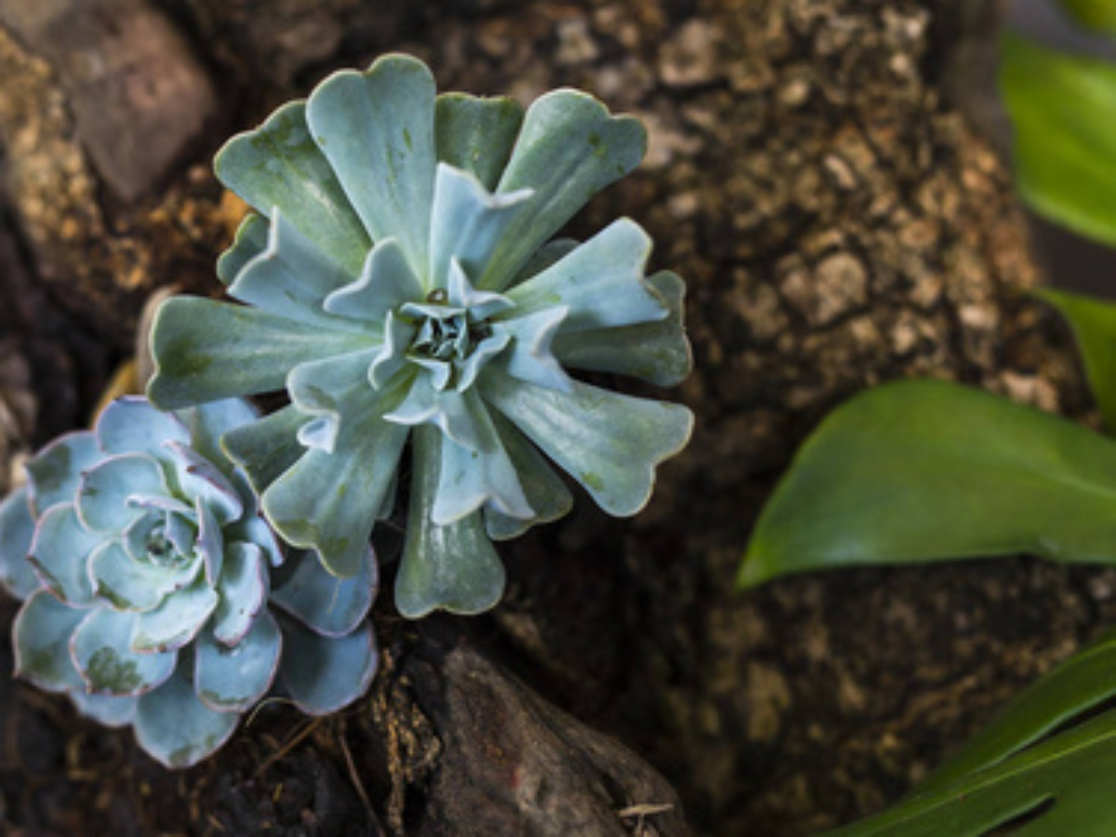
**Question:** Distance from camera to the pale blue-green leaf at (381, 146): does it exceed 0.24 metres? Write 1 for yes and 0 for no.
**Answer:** 1

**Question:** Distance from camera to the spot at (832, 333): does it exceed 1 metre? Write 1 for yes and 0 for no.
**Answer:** 0

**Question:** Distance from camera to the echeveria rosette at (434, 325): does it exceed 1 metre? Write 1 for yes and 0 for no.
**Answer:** 0

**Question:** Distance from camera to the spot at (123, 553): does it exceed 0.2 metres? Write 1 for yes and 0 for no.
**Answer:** 1

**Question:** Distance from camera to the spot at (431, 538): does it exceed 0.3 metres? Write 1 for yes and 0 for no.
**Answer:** 1

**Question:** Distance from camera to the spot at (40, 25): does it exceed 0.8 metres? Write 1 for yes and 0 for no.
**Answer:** 0

